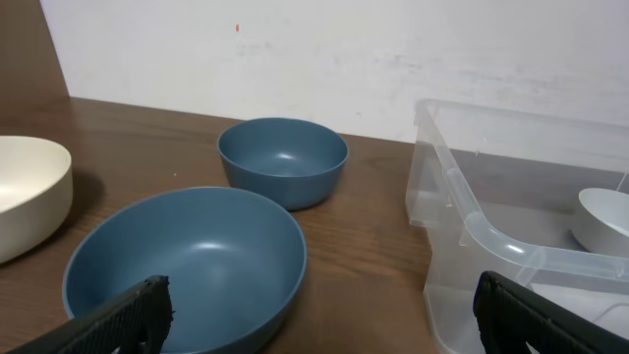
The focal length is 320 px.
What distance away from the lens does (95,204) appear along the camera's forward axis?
0.37 m

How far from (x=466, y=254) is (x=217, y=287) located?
0.20m

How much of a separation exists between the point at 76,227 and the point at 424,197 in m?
0.38

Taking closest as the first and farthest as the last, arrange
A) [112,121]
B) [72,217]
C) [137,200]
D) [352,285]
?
1. [352,285]
2. [72,217]
3. [137,200]
4. [112,121]

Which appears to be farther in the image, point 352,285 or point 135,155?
point 135,155

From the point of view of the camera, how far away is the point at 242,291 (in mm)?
278

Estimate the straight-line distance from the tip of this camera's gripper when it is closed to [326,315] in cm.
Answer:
20.0

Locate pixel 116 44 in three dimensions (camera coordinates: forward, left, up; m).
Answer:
(0.563, 0.357, 0.237)

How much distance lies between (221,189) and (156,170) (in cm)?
18.5

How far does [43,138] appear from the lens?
481 millimetres

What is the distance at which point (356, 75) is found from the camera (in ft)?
1.81

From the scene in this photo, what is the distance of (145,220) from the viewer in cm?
28.1

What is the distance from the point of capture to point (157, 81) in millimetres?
591

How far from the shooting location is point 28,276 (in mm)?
277

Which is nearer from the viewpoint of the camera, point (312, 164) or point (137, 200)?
point (137, 200)

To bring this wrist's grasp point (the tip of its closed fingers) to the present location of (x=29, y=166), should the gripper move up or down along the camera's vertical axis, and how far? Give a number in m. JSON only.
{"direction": "up", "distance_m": 0.046}

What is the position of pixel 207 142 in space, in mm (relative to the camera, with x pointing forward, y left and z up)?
(524, 179, 59)

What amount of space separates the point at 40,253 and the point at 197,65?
0.39m

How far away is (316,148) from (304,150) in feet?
0.08

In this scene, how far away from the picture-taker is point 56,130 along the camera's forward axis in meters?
0.51

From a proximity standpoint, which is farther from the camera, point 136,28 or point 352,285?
point 136,28

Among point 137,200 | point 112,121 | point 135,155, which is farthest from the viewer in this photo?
point 112,121

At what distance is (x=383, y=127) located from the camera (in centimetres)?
59.7

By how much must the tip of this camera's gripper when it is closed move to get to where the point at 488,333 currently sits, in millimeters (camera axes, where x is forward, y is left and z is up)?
(-14, -45, -6)

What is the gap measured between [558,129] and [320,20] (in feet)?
1.21

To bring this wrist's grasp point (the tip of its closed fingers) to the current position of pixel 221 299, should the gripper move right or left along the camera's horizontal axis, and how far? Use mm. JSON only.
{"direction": "left", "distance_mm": 80}

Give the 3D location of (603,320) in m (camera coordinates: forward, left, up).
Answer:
(0.196, -0.178, -0.088)
